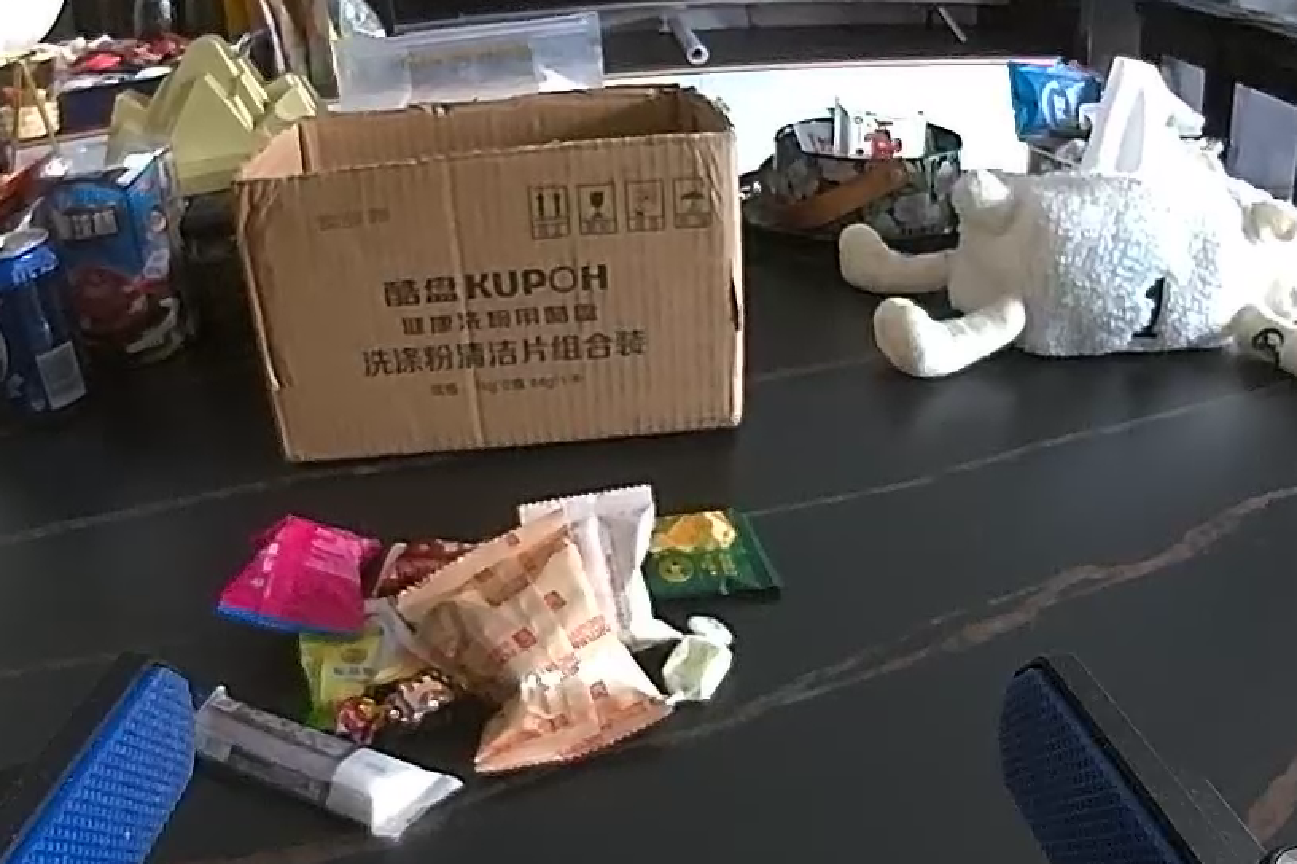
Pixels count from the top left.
### How wide does the open cardboard box at (495, 290) measure? Answer in cm. Roughly is fine.
around 23 cm

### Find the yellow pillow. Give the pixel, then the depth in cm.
The camera can't see the yellow pillow from here.

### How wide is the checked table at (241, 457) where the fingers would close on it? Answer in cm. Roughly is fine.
I don't see the checked table anywhere in the frame.

